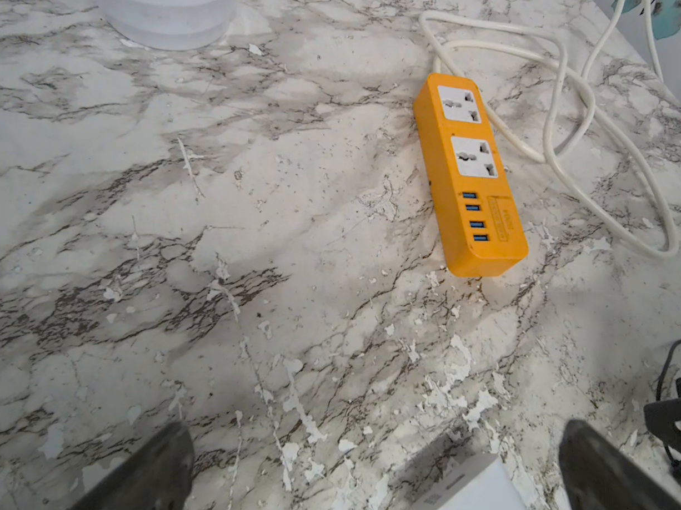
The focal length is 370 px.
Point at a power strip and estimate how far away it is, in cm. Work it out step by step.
Location: (481, 232)
Edge pixels: (429, 182), (502, 166)
Apparent size = √((502 - 429)² + (182 - 166)²) = 75 px
True size ≈ 5.6 cm
Distance = focal length × true size / apparent size = 370 × 5.6 / 75 = 27.6 cm
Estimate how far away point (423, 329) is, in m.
0.244
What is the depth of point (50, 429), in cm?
16.9
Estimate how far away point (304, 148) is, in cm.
27.8
